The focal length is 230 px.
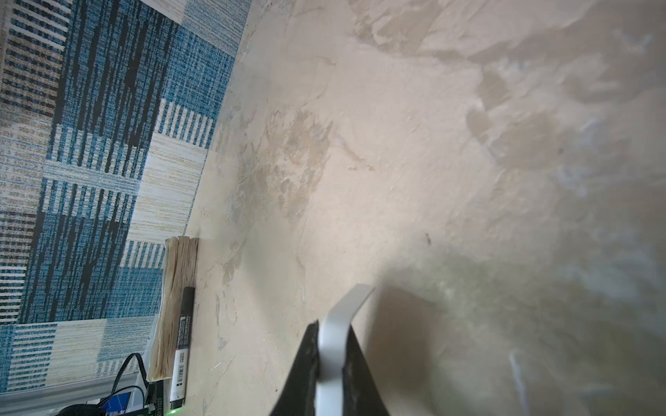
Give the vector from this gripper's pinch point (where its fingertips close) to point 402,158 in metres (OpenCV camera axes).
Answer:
(0.037, -0.072, 0.022)

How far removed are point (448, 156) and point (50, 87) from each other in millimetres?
655

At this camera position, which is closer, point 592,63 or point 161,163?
point 592,63

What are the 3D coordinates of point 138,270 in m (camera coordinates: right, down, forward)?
(-0.484, 0.155, 0.594)

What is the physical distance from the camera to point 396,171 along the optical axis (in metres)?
0.118

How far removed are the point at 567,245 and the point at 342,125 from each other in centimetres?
12.5

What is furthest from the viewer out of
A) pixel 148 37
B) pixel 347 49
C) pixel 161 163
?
pixel 161 163

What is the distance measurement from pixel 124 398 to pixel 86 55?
1.981 ft

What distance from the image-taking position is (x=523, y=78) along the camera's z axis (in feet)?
0.272

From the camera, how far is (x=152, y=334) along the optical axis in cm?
59.5

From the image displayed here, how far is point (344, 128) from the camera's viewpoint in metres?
0.156

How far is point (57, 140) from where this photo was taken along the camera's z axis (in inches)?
17.39

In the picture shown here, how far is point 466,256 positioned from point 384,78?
0.335 feet

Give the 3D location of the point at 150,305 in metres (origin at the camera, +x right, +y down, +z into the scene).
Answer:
(-0.488, 0.257, 0.640)

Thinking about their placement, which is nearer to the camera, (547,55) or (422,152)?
(547,55)

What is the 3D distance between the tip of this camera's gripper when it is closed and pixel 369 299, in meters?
0.030

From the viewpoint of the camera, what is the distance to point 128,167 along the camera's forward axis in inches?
20.09

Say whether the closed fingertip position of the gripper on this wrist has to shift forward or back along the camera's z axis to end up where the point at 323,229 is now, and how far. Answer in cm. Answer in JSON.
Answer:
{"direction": "forward", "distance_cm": 5.9}

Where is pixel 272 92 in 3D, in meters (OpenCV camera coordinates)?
(-0.067, -0.123, 0.274)

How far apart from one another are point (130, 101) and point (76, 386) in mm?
696

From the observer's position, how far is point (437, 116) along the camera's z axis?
0.348ft

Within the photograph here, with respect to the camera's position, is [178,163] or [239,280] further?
[178,163]

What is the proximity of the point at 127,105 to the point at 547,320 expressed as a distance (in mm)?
661

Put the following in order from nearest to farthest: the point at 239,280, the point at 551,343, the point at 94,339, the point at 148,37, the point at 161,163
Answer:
the point at 551,343 → the point at 239,280 → the point at 148,37 → the point at 161,163 → the point at 94,339

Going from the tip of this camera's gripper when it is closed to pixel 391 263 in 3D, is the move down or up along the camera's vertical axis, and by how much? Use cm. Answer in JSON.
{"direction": "up", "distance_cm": 2.5}

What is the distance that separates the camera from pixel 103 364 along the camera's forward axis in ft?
2.057

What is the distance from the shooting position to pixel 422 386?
8.8 centimetres
